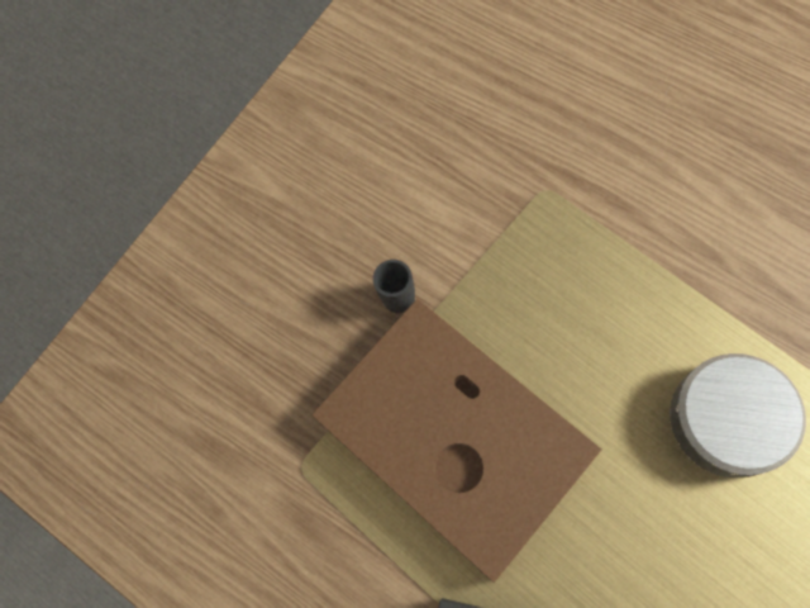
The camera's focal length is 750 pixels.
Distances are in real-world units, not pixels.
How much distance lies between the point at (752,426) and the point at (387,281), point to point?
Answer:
0.284m
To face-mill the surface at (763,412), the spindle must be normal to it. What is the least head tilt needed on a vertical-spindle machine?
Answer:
0°
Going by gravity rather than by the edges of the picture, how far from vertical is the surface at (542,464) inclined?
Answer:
90°
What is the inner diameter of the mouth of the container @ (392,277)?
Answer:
0.025m
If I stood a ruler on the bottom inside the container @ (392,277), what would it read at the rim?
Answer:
0.042m
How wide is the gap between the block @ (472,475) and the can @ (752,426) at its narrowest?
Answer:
0.057m
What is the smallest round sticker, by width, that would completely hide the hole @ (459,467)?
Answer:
0.035m
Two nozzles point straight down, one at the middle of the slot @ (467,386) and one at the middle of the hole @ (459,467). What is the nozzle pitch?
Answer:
0.059m
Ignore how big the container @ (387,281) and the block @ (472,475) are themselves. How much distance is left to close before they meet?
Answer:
0.005m
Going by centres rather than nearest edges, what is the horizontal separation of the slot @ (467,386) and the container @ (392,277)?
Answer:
0.097m
